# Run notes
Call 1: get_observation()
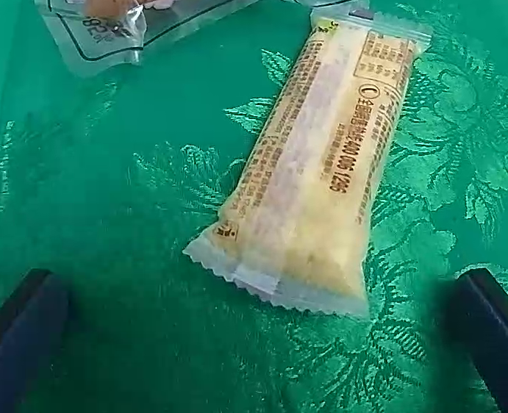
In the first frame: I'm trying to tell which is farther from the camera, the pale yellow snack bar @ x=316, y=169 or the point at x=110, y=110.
The point at x=110, y=110 is more distant.
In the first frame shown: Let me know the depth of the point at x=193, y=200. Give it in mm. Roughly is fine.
It's 128 mm away.
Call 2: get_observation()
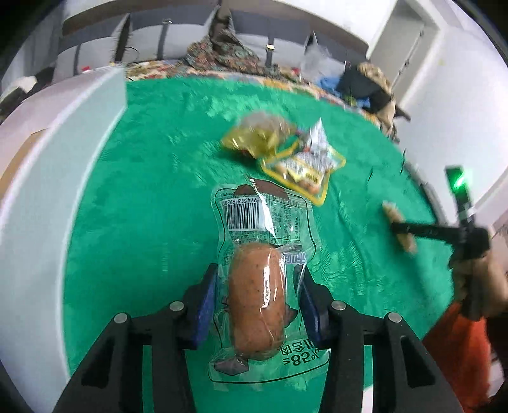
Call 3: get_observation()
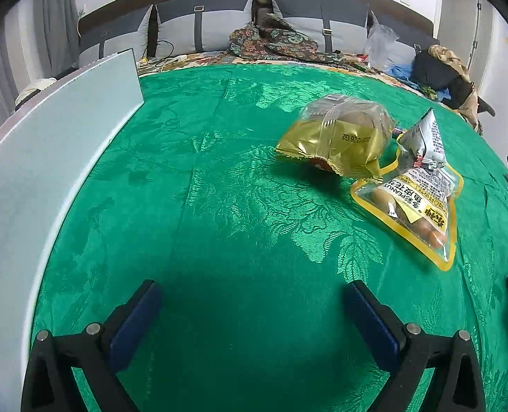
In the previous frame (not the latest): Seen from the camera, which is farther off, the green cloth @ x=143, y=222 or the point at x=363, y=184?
The point at x=363, y=184 is further.
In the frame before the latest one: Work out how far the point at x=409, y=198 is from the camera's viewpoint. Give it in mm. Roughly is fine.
Close to 369 mm.
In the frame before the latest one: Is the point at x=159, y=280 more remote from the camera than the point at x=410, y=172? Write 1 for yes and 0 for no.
0
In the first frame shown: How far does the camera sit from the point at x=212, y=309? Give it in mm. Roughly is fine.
That's 115 mm.
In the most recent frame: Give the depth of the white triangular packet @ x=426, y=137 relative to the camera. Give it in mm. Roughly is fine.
Looks like 139 mm.
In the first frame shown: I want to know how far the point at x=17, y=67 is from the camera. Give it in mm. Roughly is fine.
Looks like 151 mm.
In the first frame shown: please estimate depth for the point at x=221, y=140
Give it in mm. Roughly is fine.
Roughly 136 mm.
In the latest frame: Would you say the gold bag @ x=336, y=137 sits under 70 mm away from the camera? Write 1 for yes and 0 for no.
0
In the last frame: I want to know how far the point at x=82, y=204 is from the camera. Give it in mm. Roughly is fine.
151 mm from the camera.
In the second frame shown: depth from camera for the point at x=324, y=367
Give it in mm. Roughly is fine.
It's 140 mm away.
